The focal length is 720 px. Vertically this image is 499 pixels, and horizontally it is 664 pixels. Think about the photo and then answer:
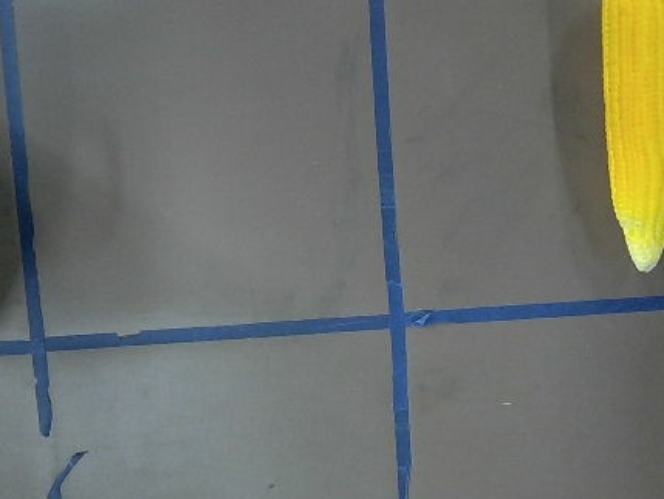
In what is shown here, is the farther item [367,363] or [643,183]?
[367,363]

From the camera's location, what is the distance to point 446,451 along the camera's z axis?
48.1 cm

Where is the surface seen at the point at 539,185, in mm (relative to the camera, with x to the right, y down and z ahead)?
(137, -42, 473)

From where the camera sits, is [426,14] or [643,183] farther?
[426,14]

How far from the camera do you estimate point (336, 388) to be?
484 mm

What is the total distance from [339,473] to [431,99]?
0.258 metres

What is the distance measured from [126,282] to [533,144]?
11.23 inches

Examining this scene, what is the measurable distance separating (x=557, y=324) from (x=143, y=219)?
0.939 feet

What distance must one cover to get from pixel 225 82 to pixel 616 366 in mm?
322

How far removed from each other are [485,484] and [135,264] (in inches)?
11.04

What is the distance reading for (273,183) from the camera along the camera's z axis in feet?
1.578

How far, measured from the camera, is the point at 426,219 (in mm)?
477

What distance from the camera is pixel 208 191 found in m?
0.483

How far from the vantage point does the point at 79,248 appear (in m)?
0.488

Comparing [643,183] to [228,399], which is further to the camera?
[228,399]

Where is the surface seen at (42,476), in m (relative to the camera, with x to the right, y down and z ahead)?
(-0.200, 0.157, 0.495)

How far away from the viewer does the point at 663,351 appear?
473 mm

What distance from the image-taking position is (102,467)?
0.493m

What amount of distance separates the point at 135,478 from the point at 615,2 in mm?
436

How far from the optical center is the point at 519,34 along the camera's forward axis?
471mm

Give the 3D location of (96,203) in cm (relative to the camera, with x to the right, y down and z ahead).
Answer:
(-15.6, -3.0, 48.7)
